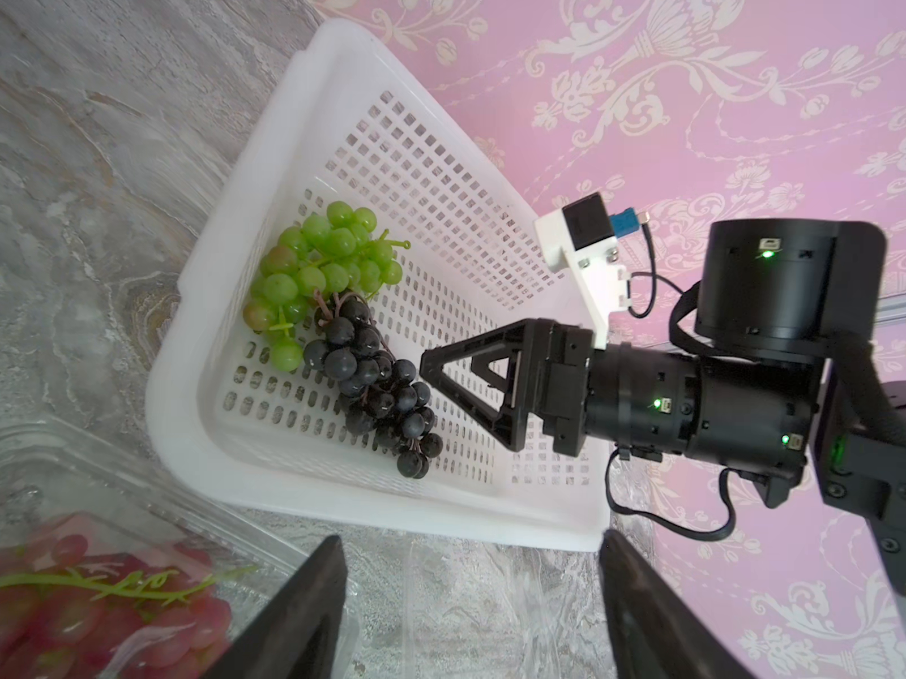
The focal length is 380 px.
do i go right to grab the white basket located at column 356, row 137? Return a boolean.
false
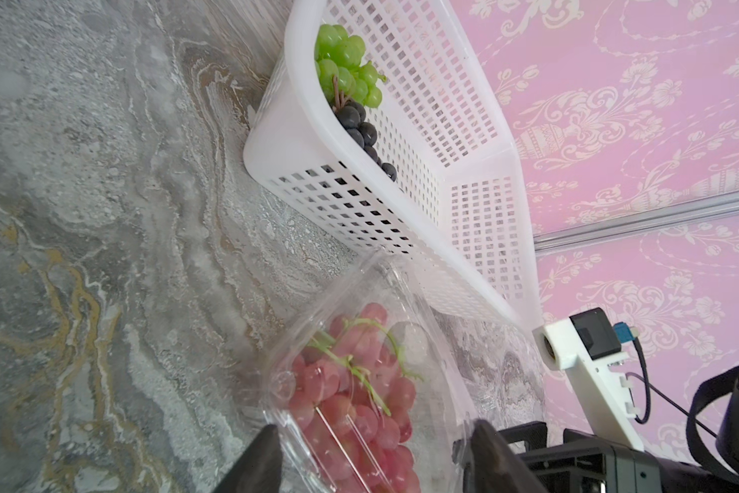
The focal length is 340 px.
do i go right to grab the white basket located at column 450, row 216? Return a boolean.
true
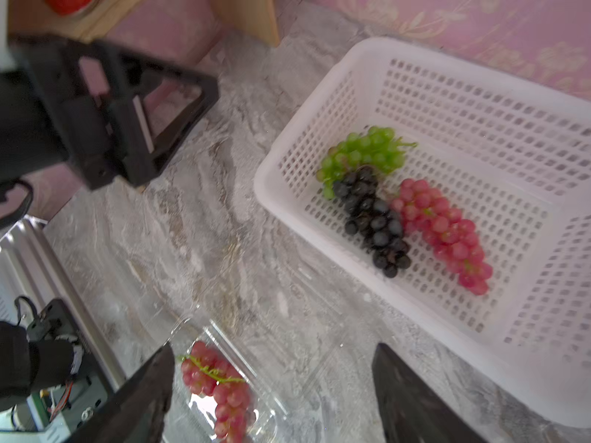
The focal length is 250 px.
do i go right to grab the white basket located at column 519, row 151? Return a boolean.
true
